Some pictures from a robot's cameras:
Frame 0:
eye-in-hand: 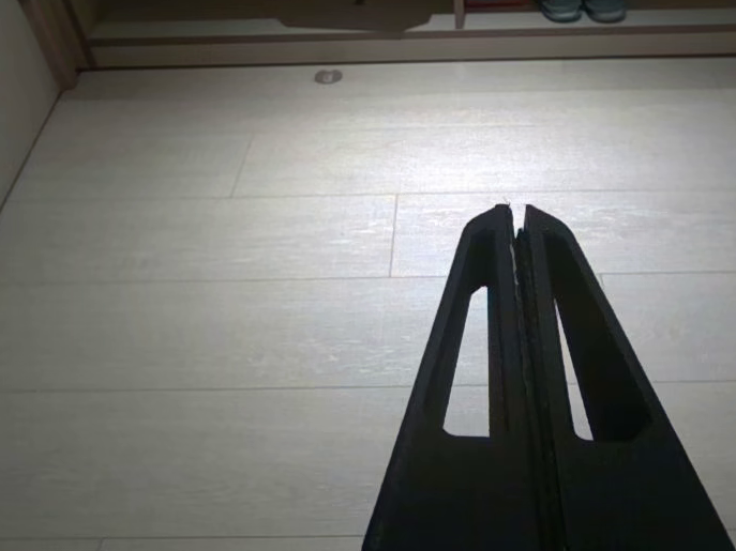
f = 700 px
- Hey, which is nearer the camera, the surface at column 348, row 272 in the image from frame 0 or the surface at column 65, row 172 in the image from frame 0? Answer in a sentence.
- Of the surface at column 348, row 272 in the image from frame 0 and the surface at column 65, row 172 in the image from frame 0, the one in front from the camera's view is the surface at column 348, row 272 in the image from frame 0.
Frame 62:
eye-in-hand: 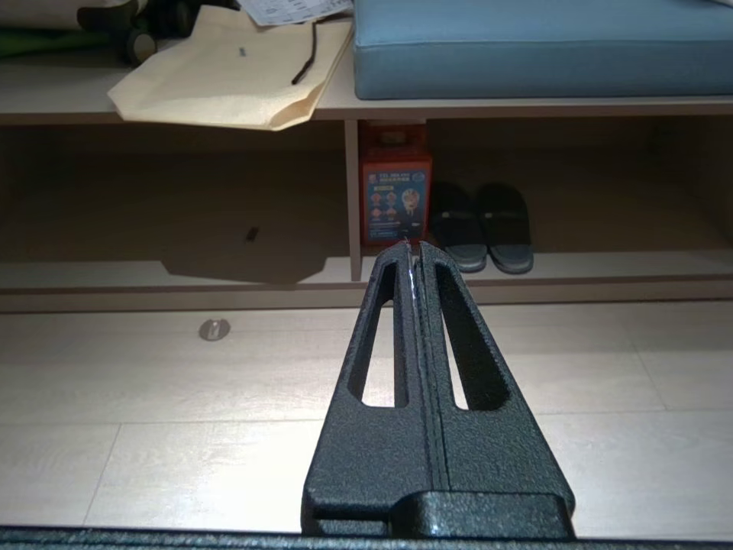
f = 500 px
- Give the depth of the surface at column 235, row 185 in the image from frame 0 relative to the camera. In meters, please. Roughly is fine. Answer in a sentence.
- From where the picture was taken, the surface at column 235, row 185 in the image from frame 0 is about 1.3m away.
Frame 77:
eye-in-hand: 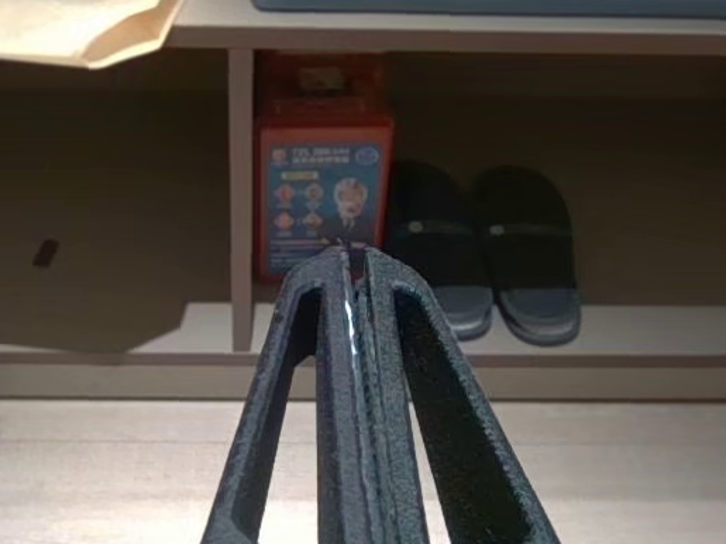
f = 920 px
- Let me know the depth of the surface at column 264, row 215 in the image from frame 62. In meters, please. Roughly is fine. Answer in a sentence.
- From the look of it, the surface at column 264, row 215 in the image from frame 62 is 1.1m from the camera.
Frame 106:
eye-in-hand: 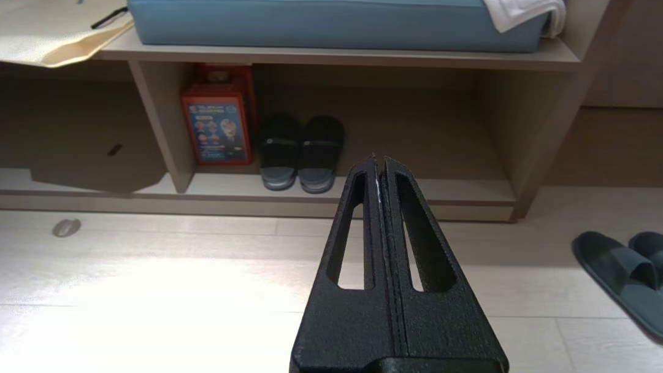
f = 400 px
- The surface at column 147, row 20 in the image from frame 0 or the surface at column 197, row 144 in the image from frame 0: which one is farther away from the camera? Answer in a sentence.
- Of the surface at column 147, row 20 in the image from frame 0 and the surface at column 197, row 144 in the image from frame 0, the camera is farther from the surface at column 147, row 20 in the image from frame 0.
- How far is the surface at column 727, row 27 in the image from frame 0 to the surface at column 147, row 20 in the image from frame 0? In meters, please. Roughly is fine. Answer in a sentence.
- The distance separating the surface at column 727, row 27 in the image from frame 0 and the surface at column 147, row 20 in the image from frame 0 is roughly 1.2m.
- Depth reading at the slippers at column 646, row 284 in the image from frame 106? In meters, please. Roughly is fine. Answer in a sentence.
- The range from the camera to the slippers at column 646, row 284 in the image from frame 106 is 0.8m.
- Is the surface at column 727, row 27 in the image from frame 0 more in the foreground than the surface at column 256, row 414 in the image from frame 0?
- No.
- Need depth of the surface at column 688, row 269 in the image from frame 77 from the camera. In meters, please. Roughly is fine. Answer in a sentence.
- Measured from the camera, the surface at column 688, row 269 in the image from frame 77 is 1.1m away.
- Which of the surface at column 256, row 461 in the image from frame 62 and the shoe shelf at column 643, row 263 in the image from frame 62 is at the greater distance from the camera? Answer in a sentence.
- For the surface at column 256, row 461 in the image from frame 62 versus the shoe shelf at column 643, row 263 in the image from frame 62, the deeper object is the shoe shelf at column 643, row 263 in the image from frame 62.
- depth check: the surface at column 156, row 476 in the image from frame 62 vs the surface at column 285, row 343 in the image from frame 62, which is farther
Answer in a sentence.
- Of the surface at column 156, row 476 in the image from frame 62 and the surface at column 285, row 343 in the image from frame 62, the one with the larger depth is the surface at column 285, row 343 in the image from frame 62.
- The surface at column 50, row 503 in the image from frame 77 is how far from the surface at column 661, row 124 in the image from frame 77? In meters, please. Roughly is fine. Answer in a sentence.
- As the crow flies, the surface at column 661, row 124 in the image from frame 77 to the surface at column 50, row 503 in the image from frame 77 is 0.9m.
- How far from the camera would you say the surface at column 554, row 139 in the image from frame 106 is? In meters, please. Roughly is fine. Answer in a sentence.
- The surface at column 554, row 139 in the image from frame 106 has a depth from the camera of 0.8m.
